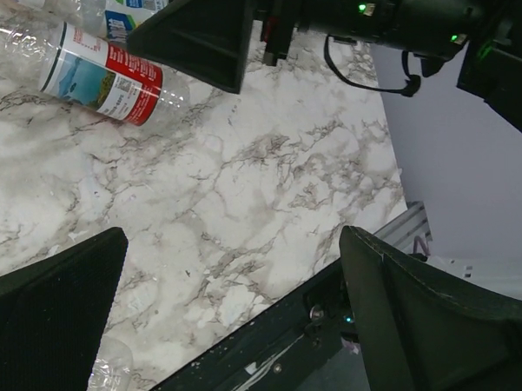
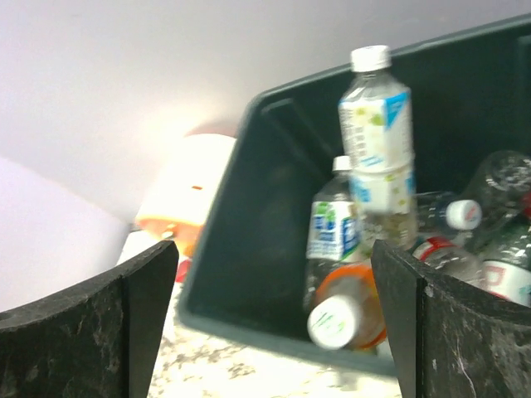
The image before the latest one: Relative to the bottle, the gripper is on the right.
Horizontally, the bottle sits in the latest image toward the right.
